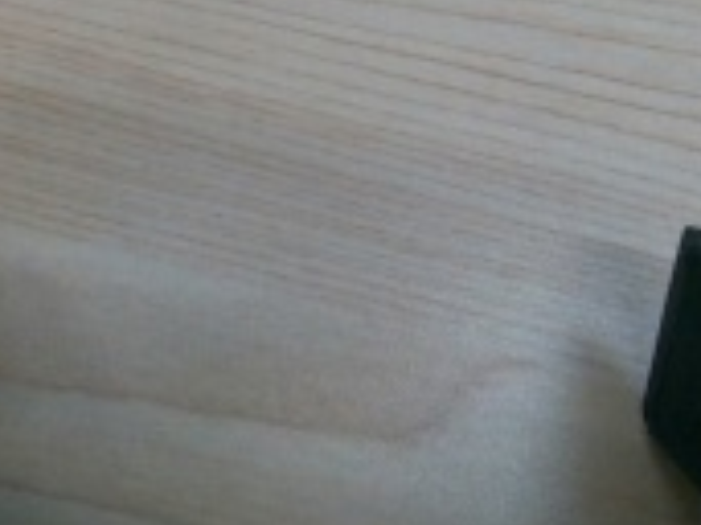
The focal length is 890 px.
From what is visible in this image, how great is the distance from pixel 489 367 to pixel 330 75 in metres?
0.044

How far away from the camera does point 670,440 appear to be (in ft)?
0.333

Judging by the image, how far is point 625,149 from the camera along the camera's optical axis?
12.2 cm

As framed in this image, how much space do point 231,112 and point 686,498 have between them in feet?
0.227

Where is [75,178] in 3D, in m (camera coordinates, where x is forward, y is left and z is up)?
(0.109, 0.035, 0.011)

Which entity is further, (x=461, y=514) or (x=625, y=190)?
(x=625, y=190)

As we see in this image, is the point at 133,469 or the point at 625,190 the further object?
the point at 625,190

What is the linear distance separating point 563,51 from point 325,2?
0.110 ft

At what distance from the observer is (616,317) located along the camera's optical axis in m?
0.111

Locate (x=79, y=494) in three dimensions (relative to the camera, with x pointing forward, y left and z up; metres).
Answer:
(0.092, 0.029, -0.025)

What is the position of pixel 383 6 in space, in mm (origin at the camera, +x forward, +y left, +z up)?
(128, -4, 36)

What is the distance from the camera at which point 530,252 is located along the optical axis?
113 mm

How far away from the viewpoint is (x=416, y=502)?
0.097 m

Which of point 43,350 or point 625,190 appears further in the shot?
point 625,190

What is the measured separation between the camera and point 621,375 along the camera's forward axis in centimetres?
10.8

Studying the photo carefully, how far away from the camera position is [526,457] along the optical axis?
0.102m

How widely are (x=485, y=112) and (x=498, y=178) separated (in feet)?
0.033

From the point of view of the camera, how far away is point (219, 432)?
0.098 metres

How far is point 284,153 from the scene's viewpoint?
0.115m
